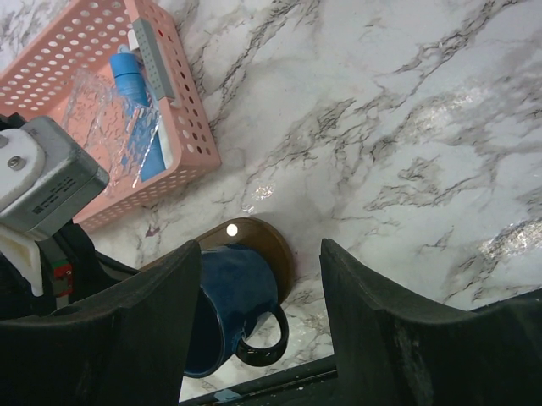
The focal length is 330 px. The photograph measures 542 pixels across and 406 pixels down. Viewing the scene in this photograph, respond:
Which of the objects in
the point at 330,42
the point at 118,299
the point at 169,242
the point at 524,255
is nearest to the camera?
the point at 118,299

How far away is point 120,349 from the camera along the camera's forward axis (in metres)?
0.07

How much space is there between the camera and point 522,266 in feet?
0.84

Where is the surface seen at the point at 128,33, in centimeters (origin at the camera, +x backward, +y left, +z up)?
(-38.3, 16.9, 20.1)

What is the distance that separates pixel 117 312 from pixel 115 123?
29.4 cm

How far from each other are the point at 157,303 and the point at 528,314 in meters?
0.09

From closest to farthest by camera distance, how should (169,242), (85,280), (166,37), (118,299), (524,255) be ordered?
(118,299), (85,280), (524,255), (166,37), (169,242)

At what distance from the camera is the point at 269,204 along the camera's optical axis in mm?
347

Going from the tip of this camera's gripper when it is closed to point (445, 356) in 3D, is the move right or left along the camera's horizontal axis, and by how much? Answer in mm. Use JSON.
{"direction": "right", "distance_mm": 30}

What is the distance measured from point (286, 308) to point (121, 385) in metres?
0.29

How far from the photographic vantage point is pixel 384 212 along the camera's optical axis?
299mm

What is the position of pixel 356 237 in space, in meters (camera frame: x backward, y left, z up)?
(-0.310, -0.078, -0.030)

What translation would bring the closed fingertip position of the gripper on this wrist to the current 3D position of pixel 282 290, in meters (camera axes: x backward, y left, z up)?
(-0.167, -0.014, -0.062)

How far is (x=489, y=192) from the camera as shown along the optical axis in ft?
0.86

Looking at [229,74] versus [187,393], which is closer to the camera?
[229,74]

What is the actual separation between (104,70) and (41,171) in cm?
36.8

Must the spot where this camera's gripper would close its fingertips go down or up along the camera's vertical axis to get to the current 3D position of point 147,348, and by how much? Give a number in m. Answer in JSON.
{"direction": "down", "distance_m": 0.018}

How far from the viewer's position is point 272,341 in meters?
0.36

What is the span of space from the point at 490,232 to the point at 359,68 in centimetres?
17.8

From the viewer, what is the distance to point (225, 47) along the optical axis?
356 millimetres

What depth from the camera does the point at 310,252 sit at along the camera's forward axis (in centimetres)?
33.1

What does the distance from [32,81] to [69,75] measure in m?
0.04

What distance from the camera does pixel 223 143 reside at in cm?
36.5

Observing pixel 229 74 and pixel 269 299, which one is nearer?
pixel 269 299

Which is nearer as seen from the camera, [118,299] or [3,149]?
[118,299]

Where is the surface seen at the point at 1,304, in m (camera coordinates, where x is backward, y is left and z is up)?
(-0.159, 0.132, -0.048)

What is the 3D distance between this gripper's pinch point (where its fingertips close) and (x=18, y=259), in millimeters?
114
